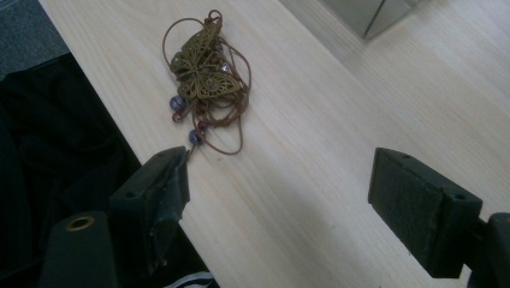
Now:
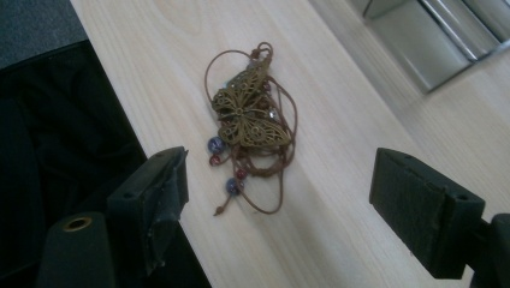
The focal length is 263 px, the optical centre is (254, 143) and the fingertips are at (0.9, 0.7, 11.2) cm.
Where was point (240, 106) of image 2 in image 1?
[194, 64]
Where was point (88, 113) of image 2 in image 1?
[68, 112]
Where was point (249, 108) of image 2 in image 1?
[203, 65]
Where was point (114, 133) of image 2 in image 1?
[96, 128]
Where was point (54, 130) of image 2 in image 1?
[36, 131]
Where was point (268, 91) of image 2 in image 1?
[220, 50]
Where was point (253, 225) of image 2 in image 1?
[217, 170]
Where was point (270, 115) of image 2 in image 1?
[222, 69]
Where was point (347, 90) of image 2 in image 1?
[294, 45]
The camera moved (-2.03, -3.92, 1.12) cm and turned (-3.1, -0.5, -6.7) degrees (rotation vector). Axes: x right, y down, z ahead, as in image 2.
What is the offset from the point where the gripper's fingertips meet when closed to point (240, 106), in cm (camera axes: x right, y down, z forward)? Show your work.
In image 1: (194, 64)
Lens distortion: small
With the camera's turn undone = (194, 64) rotated by (3.1, 0.5, 6.7) degrees = (206, 42)
Disparity in y = 42 - 106 = -64 px
Pixels from centre = 42 - 143 = -101 px
Depth = (focal length × move down - pixels from centre × move ahead) / disparity = (263 × (-3.92) - (-101) × 1.12) / (-64) = (-1030.96 - (-113.12)) / (-64) = -917.84 / (-64) = 14.3 cm
Right of the camera = (x - centre x) × depth / focal length = (240 - 254) × 14.3 / 263 = -0.8 cm
Down from the camera = (y - centre y) × depth / focal length = (106 - 143) × 14.3 / 263 = -2.0 cm
From the fingertips = (right, down, depth) - fingertips = (-0.8, -2.0, 14.3) - (0.9, 0.7, 11.2) = (-1.7, -2.7, 3.1) cm
Between the fingers? no
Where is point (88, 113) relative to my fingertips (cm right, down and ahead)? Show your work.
In image 1: (68, 112)
Lens distortion: small
With the camera's turn undone = (68, 112) rotated by (3.1, 0.5, 6.7) degrees = (75, 76)
Disparity in y = 76 - 113 = -37 px
Pixels from centre = 76 - 143 = -67 px
Depth = (focal length × move down - pixels from centre × move ahead) / disparity = (263 × (-3.92) - (-67) × 1.12) / (-37) = (-1030.96 - (-75.04)) / (-37) = -955.92 / (-37) = 25.8 cm
Right of the camera ≈ -16.5 cm
Down from the camera ≈ -3.0 cm
From the fingertips = (right, down, depth) - fingertips = (-16.5, -3.0, 25.8) - (0.9, 0.7, 11.2) = (-17.4, -3.7, 14.6) cm
Between the fingers? no
